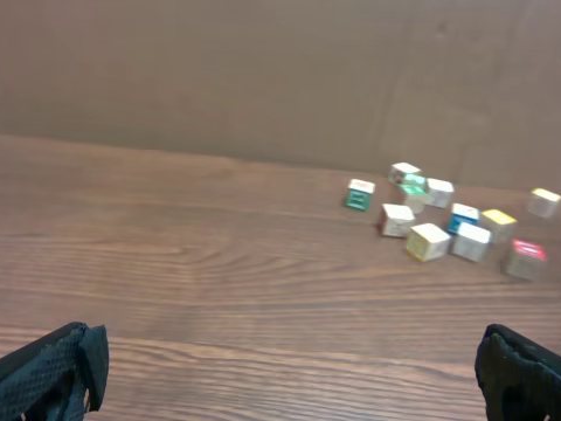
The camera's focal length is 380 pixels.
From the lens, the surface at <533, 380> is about 0.073 metres away.
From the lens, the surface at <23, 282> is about 0.330 metres away.
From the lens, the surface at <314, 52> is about 0.550 metres away.
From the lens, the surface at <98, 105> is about 0.617 metres away.
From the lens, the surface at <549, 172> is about 0.633 metres away.
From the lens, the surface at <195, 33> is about 0.550 metres away.
